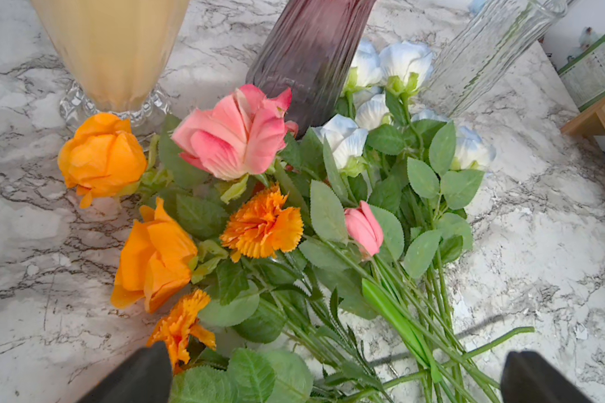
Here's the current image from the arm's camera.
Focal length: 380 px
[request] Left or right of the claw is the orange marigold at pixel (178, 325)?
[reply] left
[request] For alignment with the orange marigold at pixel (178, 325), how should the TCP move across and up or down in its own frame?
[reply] 104 mm to the left / 121 mm down
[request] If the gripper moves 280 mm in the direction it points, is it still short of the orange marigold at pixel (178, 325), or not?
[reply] nope
